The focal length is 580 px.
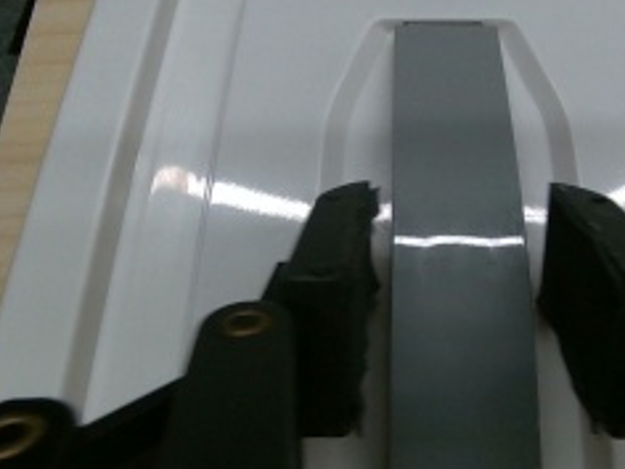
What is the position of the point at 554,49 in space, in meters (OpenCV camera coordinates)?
(0.058, -0.044, 0.128)

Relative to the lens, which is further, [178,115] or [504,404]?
[178,115]

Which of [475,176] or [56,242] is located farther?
[56,242]

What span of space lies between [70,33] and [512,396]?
0.142 metres

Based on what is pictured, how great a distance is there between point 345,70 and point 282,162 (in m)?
0.026

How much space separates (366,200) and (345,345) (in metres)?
0.030

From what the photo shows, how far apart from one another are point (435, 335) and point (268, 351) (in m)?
0.032

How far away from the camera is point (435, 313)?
3.47 inches

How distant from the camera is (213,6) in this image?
0.485ft

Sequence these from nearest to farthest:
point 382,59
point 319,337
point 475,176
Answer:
1. point 319,337
2. point 475,176
3. point 382,59

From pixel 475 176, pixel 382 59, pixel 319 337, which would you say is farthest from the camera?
pixel 382 59

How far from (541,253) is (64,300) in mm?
95

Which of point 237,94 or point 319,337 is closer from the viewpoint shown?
point 319,337

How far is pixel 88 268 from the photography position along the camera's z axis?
0.130 metres

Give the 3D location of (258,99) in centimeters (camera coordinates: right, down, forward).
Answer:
(-1.2, -3.1, 13.6)

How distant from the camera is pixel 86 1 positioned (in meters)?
0.163

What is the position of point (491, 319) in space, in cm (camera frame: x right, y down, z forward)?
(2.8, 1.3, 8.7)

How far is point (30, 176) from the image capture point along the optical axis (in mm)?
145

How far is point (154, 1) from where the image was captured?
147 mm

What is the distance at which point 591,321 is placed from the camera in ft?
0.242

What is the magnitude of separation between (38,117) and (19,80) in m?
0.013

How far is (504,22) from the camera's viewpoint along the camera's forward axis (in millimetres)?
135

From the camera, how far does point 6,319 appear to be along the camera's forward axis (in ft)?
0.417
